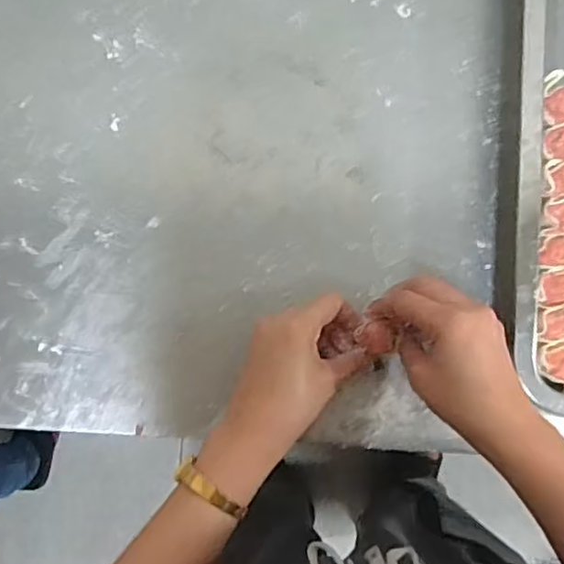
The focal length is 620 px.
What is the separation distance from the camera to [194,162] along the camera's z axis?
1.607 ft

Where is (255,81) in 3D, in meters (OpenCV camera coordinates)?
(-0.024, -0.160, 0.502)

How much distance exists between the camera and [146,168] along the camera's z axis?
0.49m

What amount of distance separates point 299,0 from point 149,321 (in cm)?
28.4

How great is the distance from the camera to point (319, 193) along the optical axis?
49.5cm

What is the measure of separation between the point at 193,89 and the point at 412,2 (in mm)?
188

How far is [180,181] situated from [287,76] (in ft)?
0.40

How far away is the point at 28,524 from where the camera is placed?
3.997 ft

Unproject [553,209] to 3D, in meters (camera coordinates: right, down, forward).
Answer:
(0.193, -0.051, 0.464)

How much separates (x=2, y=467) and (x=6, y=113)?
2.308 ft

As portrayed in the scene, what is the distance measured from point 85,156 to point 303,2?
214 mm

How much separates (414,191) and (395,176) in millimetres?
19

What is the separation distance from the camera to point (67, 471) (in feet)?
4.05

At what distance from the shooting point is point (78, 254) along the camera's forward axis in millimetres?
478

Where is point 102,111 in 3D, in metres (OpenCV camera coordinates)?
(-0.146, -0.135, 0.489)

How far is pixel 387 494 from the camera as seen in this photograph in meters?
1.13

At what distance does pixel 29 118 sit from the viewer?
1.600 feet

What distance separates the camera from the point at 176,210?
485 mm
